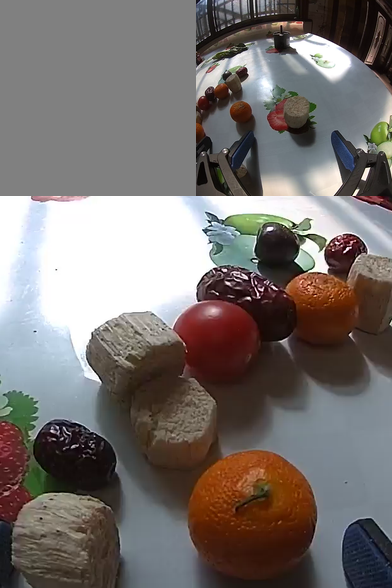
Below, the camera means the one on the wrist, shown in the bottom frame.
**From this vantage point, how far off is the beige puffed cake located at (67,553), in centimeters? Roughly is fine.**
8 cm or so.

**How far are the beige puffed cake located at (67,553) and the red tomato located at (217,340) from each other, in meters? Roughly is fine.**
Around 0.08 m.

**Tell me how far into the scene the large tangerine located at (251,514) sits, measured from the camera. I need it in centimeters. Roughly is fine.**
Depth: 9 cm.

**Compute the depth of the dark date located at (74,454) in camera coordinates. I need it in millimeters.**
The depth is 113 mm.

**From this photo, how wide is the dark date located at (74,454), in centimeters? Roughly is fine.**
3 cm or so.

